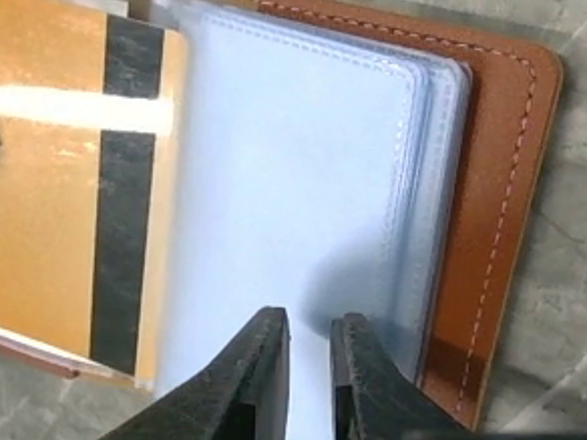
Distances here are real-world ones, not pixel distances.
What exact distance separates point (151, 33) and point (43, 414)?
0.130 meters

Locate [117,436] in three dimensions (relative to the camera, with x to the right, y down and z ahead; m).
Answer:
(-0.020, 0.025, 0.090)

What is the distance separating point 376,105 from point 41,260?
0.302 ft

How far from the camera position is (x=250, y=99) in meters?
0.154

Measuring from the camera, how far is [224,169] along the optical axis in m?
0.159

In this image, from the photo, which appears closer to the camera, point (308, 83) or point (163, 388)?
point (308, 83)

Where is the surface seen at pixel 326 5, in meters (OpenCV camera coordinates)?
(0.006, -0.039, 0.146)

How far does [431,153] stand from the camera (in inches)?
5.41

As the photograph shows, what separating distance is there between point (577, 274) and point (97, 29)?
10.5cm

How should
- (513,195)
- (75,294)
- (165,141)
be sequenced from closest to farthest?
(513,195) → (165,141) → (75,294)

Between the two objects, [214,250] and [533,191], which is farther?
[214,250]

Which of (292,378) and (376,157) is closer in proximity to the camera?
(376,157)

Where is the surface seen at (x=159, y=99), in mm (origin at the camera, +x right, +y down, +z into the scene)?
(-27, -24, 161)

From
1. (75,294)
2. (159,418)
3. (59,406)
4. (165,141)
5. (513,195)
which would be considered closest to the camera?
(159,418)

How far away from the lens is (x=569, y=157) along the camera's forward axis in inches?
5.12

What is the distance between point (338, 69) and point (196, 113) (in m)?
0.033

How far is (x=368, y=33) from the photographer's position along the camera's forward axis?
0.467ft

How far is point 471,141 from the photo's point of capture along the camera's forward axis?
0.136 meters

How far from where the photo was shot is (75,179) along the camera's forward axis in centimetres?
17.5

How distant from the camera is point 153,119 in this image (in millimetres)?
163

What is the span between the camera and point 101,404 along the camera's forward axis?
219 millimetres

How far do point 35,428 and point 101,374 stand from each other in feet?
0.165
